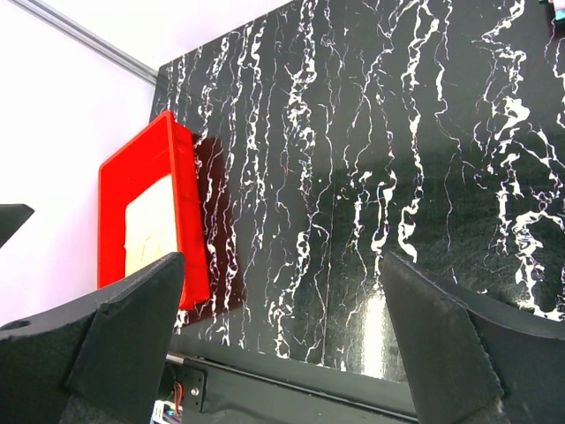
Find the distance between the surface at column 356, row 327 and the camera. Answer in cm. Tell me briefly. 49.0 cm.
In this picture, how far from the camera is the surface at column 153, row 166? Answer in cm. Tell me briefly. 87.2 cm, roughly.
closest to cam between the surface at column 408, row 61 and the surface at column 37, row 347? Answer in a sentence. The surface at column 37, row 347 is closest.
